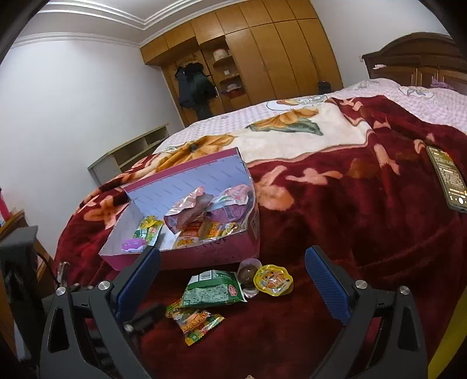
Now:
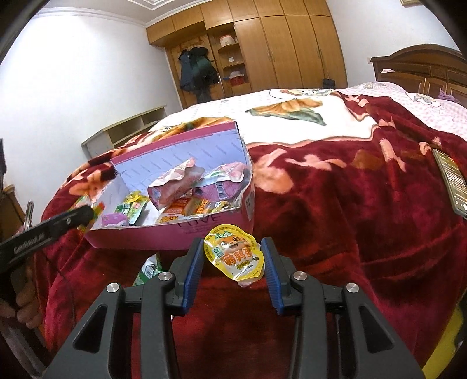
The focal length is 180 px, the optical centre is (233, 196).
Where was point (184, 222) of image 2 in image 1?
[200, 245]
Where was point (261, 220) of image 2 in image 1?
[267, 236]
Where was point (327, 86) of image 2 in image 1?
[322, 90]
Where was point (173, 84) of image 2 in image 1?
[173, 102]
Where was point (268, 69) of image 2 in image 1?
[263, 79]
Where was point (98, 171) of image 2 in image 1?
[110, 197]
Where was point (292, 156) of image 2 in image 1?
[292, 172]
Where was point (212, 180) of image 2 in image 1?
[220, 204]
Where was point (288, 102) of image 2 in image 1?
[286, 113]
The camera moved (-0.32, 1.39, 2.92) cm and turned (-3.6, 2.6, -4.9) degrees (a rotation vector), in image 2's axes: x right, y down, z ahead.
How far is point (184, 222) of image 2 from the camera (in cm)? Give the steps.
Same point in image 1: (200, 245)
Lens distortion: small
Corrected for the turn = (200, 245) rotated by (3.6, -2.6, 4.9) degrees = (188, 230)
Disparity in y = 230 - 222 = 8 px, too small to triangulate
Depth by eye ≈ 16.7 cm
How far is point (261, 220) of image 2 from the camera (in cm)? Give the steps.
Same point in image 1: (267, 236)
Lens distortion: small
Corrected for the turn = (267, 236) rotated by (3.6, -2.6, 4.9) degrees = (255, 226)
Disparity in x = 255 - 261 = -6 px, too small to triangulate
Depth by eye ≈ 20.9 cm
